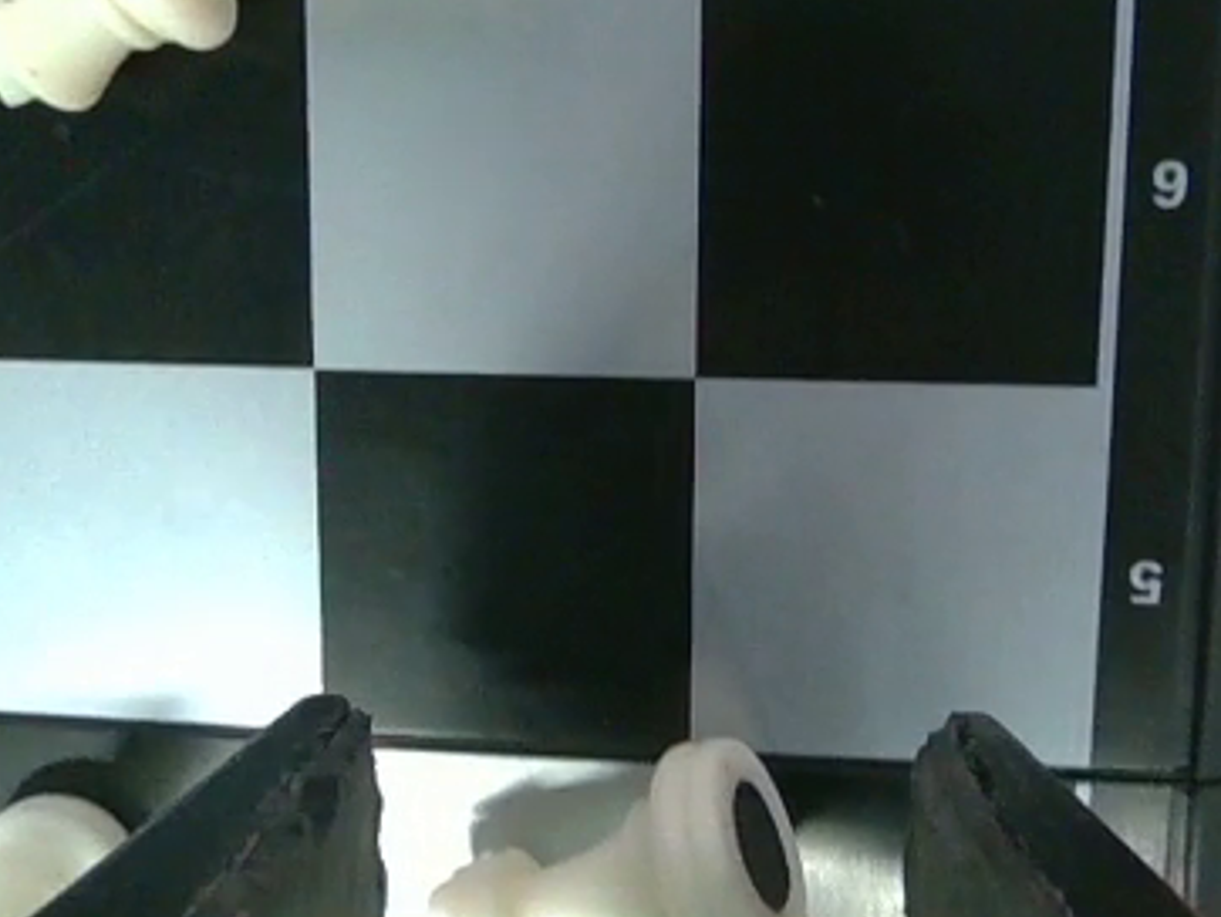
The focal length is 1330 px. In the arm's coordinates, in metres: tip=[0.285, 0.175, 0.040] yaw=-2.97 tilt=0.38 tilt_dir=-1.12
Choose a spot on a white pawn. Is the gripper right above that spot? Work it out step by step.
White pawn: pixel (696, 874)
Going straight down, the gripper lands at: (679, 685)
Error right in the picture ~ 0.003 m
Error up in the picture ~ -0.009 m
Picture right, in the arm's axes = (cos(yaw), sin(yaw)) = (cos(-2.97), sin(-2.97)) = (-0.985, -0.171)
Picture up, in the arm's axes = (-sin(yaw), cos(yaw)) = (0.171, -0.985)
Move = error right * picture right + error up * picture up = 0.003 * (-0.985, -0.171) + (-0.009) * (0.171, -0.985) = (-0.004, 0.008) m
New position = tip + move = (0.285, 0.175) + (-0.004, 0.008) = (0.281, 0.183) m
Length of the move = sqrt((-0.004)**2 + 0.008**2) = 0.009 m
Lined up (within 0.02 m)? 0.009 < 0.02, so yes
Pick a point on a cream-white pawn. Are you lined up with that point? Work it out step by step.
Cream-white pawn: pixel (45, 841)
Going straight down, the gripper lands at: (679, 685)
Error right in the picture ~ -0.054 m
Error up in the picture ~ -0.013 m
Picture right, in the arm's axes = (cos(yaw), sin(yaw)) = (cos(-2.97), sin(-2.97)) = (-0.985, -0.171)
Picture up, in the arm's axes = (-sin(yaw), cos(yaw)) = (0.171, -0.985)
Move = error right * picture right + error up * picture up = -0.054 * (-0.985, -0.171) + (-0.013) * (0.171, -0.985) = (0.051, 0.022) m
New position = tip + move = (0.285, 0.175) + (0.051, 0.022) = (0.336, 0.197) m
Length of the move = sqrt(0.051**2 + 0.022**2) = 0.056 m
Lined up (within 0.02 m)? 0.056 >= 0.02, so no
